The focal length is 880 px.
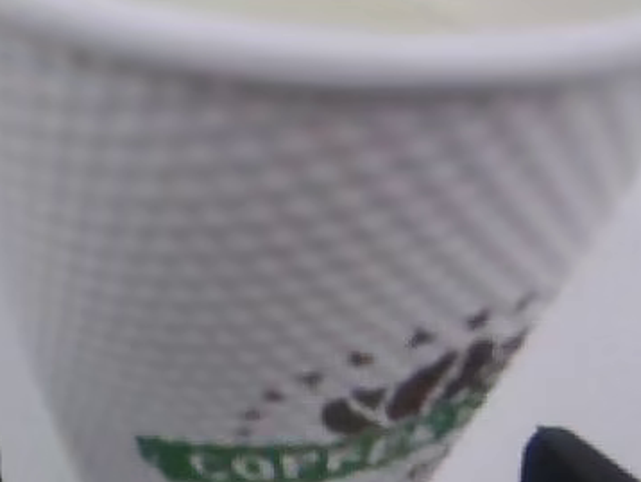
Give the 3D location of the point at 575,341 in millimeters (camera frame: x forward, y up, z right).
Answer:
(197, -22, 55)

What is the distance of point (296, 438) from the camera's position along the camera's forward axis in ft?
0.304

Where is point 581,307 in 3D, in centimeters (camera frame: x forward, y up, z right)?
(20.5, -1.5, 5.9)

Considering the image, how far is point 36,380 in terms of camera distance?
166mm

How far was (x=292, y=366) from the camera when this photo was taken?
0.082 metres

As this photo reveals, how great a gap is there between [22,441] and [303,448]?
0.283 ft

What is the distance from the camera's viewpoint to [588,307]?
0.206 m

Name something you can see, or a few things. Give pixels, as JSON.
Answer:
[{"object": "paper cup", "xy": [299, 205]}]

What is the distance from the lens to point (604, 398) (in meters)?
0.186

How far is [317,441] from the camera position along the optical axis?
94 mm

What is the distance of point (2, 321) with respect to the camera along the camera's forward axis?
0.596 feet

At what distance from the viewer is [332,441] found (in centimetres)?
9.5
